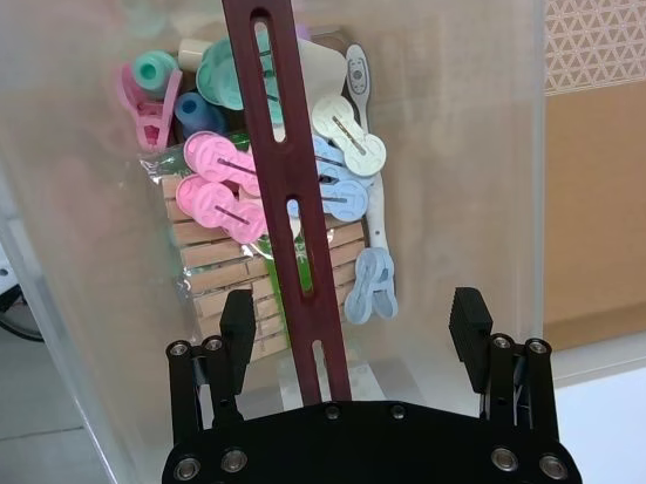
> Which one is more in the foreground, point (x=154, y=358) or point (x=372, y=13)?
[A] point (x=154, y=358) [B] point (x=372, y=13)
B
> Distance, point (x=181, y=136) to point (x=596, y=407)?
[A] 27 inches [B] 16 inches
B
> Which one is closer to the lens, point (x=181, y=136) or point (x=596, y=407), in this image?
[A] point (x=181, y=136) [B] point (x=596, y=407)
A
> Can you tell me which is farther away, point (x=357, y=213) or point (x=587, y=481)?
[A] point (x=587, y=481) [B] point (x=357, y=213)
A
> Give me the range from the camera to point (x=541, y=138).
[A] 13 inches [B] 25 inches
A
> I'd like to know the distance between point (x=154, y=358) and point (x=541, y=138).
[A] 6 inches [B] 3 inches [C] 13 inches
C
